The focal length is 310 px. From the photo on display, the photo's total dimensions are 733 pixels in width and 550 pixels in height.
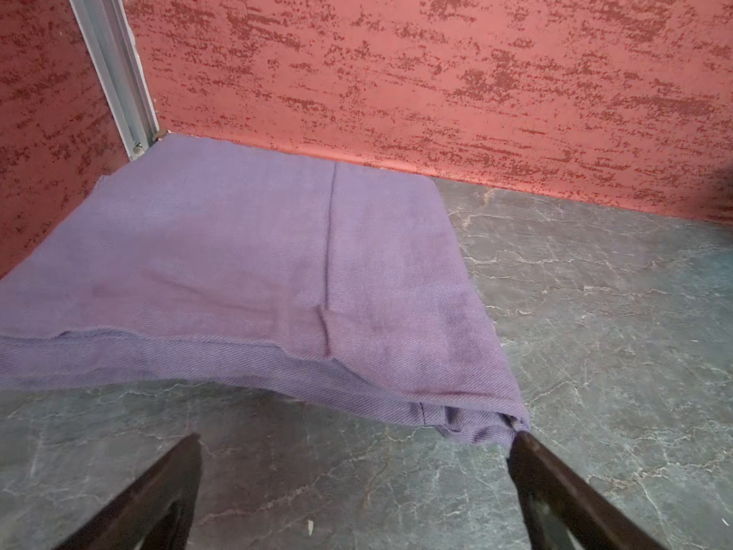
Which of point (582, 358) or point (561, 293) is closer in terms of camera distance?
point (582, 358)

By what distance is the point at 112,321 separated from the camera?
0.17 metres

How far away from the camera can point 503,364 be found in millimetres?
219

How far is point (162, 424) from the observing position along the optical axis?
184 millimetres

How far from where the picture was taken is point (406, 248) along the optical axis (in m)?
0.30

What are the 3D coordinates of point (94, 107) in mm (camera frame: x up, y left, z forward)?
(181, 313, 345)

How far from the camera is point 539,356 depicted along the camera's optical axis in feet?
0.88

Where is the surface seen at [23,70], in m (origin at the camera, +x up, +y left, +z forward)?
(0.169, 0.304, 0.262)

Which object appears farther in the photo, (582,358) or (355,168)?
(355,168)

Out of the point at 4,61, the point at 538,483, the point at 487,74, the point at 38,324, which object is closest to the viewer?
the point at 538,483

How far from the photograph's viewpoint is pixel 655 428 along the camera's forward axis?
0.796 feet

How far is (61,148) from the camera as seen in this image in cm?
30.9

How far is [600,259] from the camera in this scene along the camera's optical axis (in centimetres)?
37.3

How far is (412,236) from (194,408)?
0.22m

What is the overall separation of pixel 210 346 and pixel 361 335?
9.3 cm

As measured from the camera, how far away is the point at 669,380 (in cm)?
27.5

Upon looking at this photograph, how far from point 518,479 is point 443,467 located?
0.12 m

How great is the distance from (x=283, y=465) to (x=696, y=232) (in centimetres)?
59.8

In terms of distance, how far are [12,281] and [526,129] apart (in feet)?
1.70

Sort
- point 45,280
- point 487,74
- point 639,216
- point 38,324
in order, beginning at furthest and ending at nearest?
point 639,216 > point 487,74 > point 45,280 > point 38,324

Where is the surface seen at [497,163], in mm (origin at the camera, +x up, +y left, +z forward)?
(149, -186, 451)

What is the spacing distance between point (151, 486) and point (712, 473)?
344 millimetres

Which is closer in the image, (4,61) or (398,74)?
(4,61)
